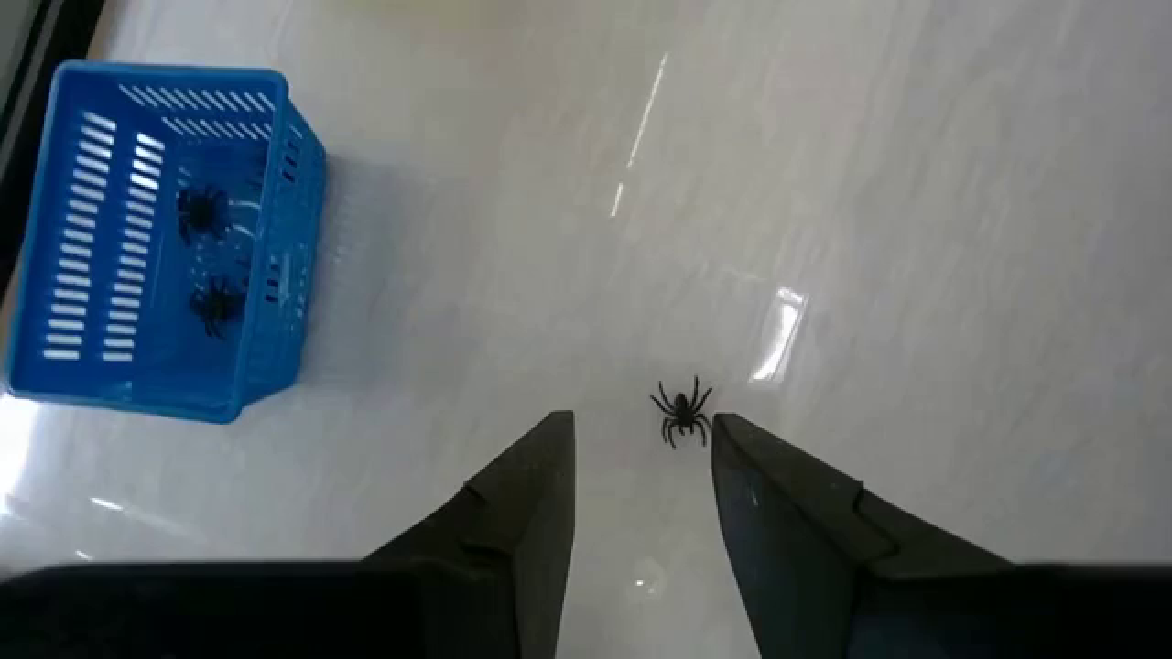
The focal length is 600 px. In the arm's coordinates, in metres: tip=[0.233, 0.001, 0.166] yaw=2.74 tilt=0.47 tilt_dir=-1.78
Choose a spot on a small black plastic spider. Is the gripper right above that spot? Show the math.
Small black plastic spider: at (683, 410)
Where the gripper would land: (650, 417)
Gap right in the picture ≈ 0.015 m
Gap up in the picture ≈ 0.003 m
Picture right, in the arm's axes = (cos(yaw), sin(yaw)) = (cos(2.74), sin(2.74)) = (-0.920, 0.391)
Picture up, in the arm's axes = (-sin(yaw), cos(yaw)) = (-0.391, -0.920)
Move = gap right · picture right + gap up · picture up = 0.015 · (-0.920, 0.391) + 0.003 · (-0.391, -0.920) = (-0.015, 0.003) m
Target = tip + move = (0.233, 0.001) + (-0.015, 0.003) = (0.218, 0.004) m
Length of the move = √((-0.015)² + 0.003²) = 0.015 m
Lined up (within 0.02 m)? 0.015 < 0.02, so yes
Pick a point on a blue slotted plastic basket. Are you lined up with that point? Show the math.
Blue slotted plastic basket: at (101, 238)
Where the gripper would land: (650, 417)
Gap right in the picture ≈ -0.265 m
Gap up in the picture ≈ 0.087 m
Picture right, in the arm's axes = (cos(yaw), sin(yaw)) = (cos(2.74), sin(2.74)) = (-0.920, 0.391)
Picture up, in the arm's axes = (-sin(yaw), cos(yaw)) = (-0.391, -0.920)
Move = gap right · picture right + gap up · picture up = -0.265 · (-0.920, 0.391) + 0.087 · (-0.391, -0.920) = (0.210, -0.184) m
Target = tip + move = (0.233, 0.001) + (0.210, -0.184) = (0.443, -0.183) m
Length of the move = √(0.210² + (-0.184)²) = 0.279 m
Lined up (within 0.02 m)? 0.279 ≥ 0.02, so no
